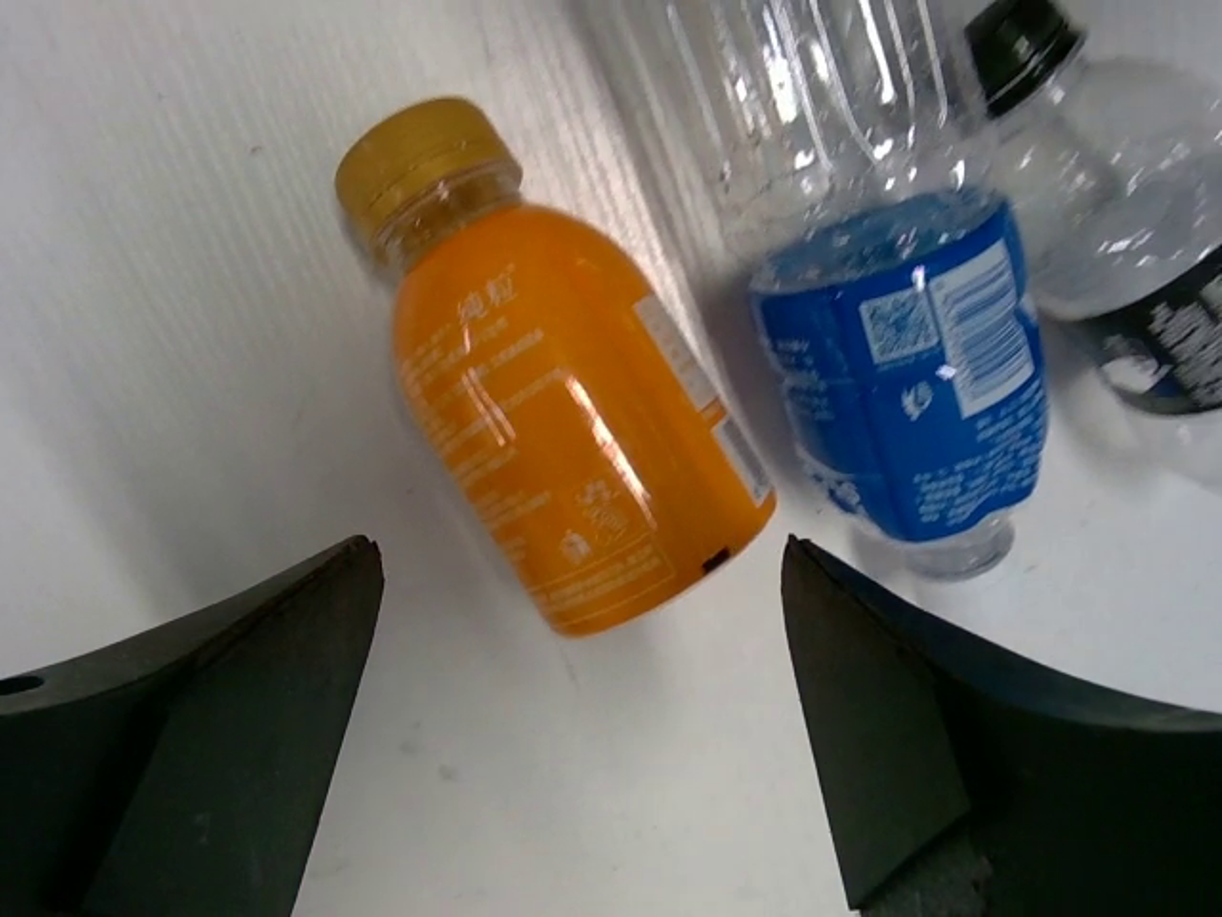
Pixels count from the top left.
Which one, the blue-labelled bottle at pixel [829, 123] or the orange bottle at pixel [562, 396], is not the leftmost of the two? the blue-labelled bottle
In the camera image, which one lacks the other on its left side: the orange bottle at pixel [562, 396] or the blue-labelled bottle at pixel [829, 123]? the orange bottle
